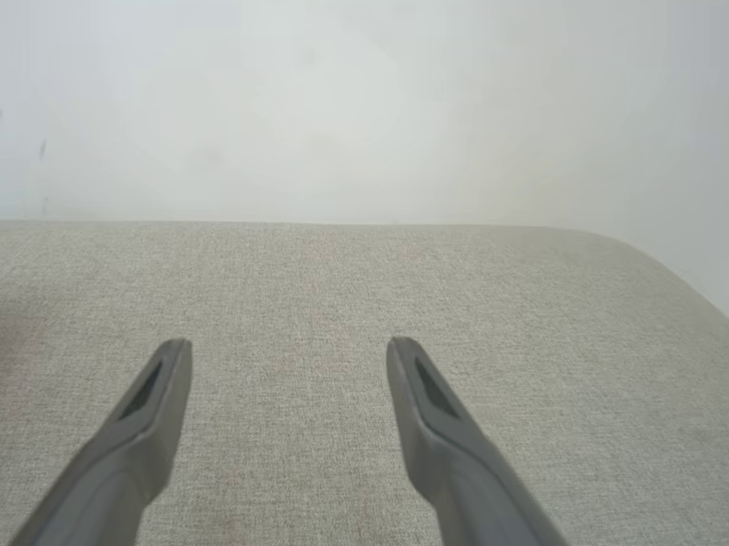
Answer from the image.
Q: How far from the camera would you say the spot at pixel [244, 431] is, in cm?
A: About 20.1 centimeters from the camera.
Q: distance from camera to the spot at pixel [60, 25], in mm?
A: Its depth is about 422 millimeters.
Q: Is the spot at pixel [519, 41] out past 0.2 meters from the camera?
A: yep
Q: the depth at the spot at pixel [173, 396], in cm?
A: That's 8.6 centimeters.
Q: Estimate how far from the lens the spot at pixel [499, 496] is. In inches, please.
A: I'd say 2.7 inches.
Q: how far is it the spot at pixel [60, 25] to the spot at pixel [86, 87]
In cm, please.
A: Just about 5.5 centimeters.
